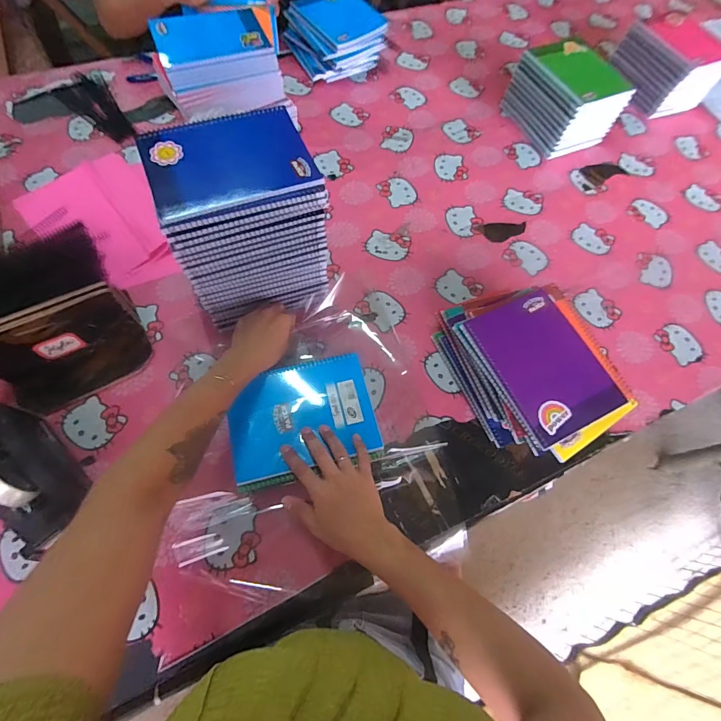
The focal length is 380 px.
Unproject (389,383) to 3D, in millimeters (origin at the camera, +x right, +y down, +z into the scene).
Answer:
(49, 38, 642)

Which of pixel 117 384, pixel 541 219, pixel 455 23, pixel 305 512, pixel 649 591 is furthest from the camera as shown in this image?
pixel 649 591

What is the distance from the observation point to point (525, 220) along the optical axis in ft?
2.657

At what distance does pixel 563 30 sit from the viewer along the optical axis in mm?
1141

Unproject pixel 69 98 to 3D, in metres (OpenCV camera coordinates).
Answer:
(-0.660, -0.595, 0.871)

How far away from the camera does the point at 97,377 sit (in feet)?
2.010

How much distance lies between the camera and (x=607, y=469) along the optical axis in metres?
1.623

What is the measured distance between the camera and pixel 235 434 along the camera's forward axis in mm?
519

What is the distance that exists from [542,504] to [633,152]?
1.178m

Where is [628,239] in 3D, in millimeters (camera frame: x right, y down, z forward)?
(565, -256, 809)

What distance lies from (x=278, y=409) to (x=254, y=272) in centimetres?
20.4

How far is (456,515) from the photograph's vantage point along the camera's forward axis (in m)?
0.565

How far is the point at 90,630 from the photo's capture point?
25.1 cm

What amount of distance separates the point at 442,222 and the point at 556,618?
141.4 centimetres

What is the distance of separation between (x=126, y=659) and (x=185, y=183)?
585mm

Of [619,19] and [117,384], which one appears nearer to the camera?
[117,384]

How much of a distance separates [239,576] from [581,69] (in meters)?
1.150

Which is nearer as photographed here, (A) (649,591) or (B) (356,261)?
(B) (356,261)

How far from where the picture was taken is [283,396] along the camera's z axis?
55.3cm

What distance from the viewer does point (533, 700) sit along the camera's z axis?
0.341 metres

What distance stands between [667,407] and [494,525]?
95.1cm

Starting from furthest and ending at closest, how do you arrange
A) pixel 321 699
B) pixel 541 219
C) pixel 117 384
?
pixel 541 219 > pixel 117 384 > pixel 321 699

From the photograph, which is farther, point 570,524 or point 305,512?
point 570,524
